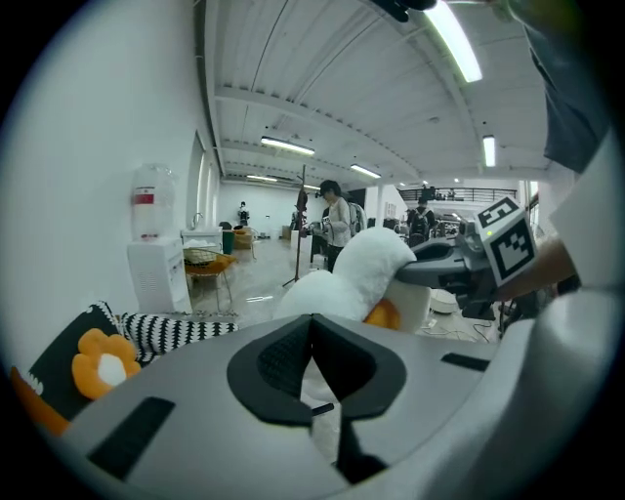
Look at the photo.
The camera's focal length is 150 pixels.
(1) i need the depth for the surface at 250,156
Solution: I'd say 12.6ft.
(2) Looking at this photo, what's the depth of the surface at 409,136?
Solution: 7.3ft.
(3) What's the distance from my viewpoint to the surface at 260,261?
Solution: I'd estimate 10.7ft.
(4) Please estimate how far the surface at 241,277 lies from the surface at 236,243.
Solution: I'd say 6.6ft.
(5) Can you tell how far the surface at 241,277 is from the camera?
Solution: 7.5ft.
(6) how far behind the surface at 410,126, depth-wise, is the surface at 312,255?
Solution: Roughly 5.2ft.
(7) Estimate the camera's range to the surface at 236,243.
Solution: The camera is 12.9ft from the surface at 236,243.
